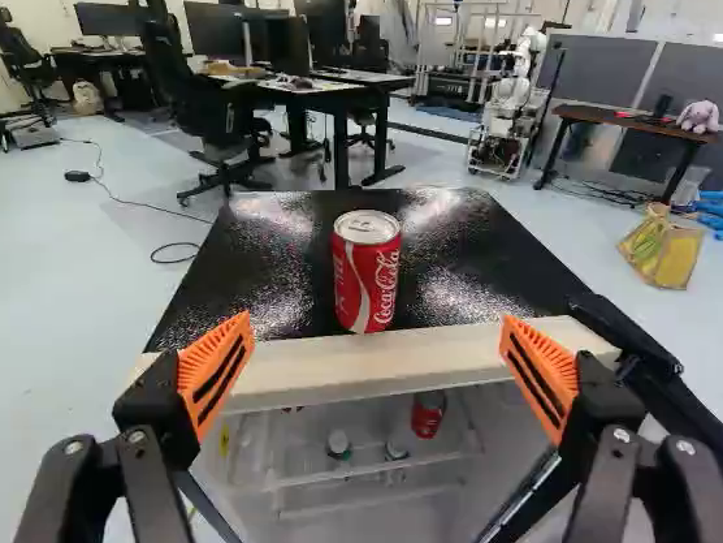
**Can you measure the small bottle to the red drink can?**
508mm

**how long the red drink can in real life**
112mm

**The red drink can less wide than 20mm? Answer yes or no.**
no

